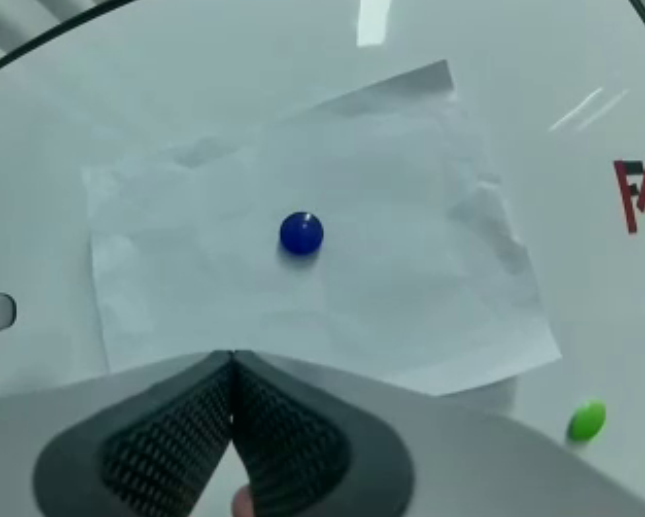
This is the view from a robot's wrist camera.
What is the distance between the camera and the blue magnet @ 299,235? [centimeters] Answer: About 21.1 centimeters.
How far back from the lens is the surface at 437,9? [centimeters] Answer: About 22.8 centimeters.
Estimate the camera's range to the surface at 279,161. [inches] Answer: About 8.7 inches.
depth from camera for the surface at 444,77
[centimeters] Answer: About 22.4 centimeters.
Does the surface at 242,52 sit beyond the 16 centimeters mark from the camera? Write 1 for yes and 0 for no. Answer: 1
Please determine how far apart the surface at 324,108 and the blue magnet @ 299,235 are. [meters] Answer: About 0.102 meters.
